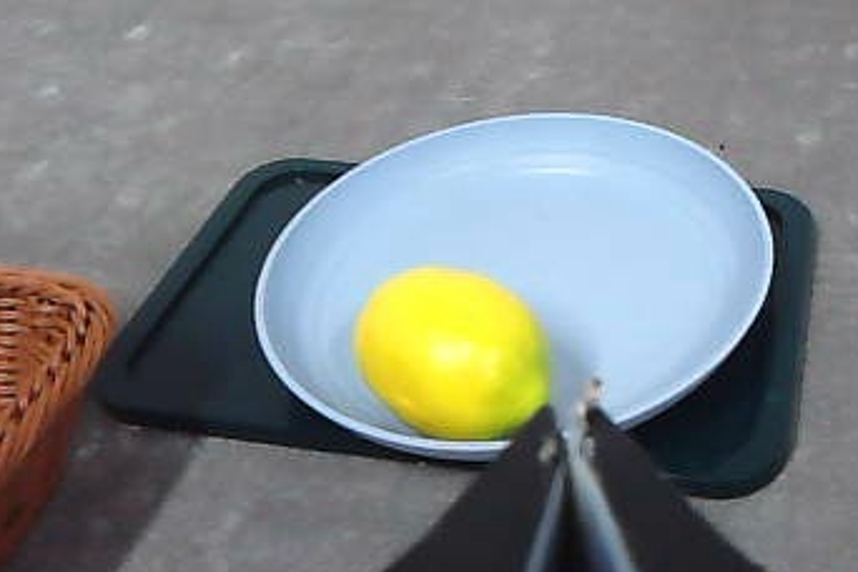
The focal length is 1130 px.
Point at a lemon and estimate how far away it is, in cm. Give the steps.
Position in the image: (452, 347)
Endpoints: (357, 352), (548, 352)
Size in pixels = 548 - 357 = 191 px
Real size ≈ 6.5 cm
Depth = focal length * real size / size in pixels = 1130 * 6.5 / 191 = 38.5 cm
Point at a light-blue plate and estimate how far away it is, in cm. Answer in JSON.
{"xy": [618, 227], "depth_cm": 47.9}
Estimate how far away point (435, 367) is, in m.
0.365
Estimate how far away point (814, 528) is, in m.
0.365
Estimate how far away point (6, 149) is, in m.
0.601
